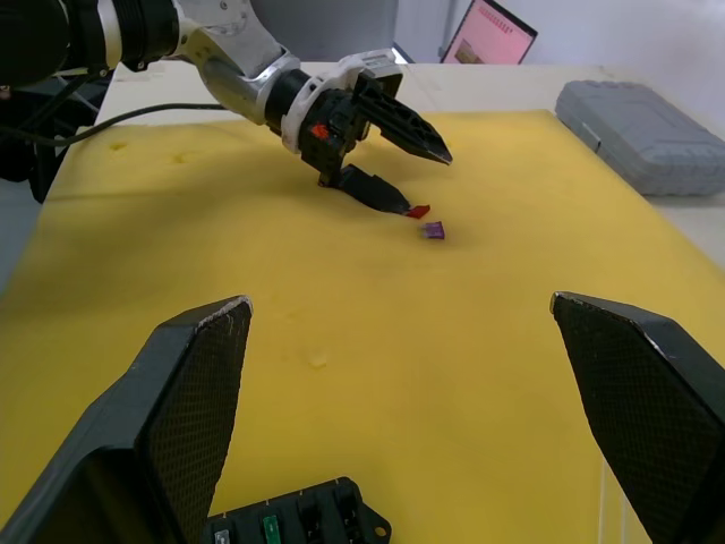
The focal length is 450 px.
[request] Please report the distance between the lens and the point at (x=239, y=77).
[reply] Approximately 34.7 centimeters.
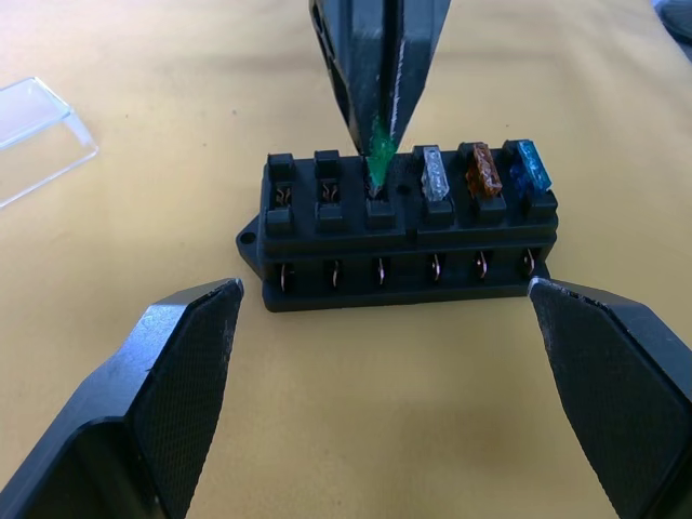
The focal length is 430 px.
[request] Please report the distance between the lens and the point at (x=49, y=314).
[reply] Approximately 14.5 centimeters.
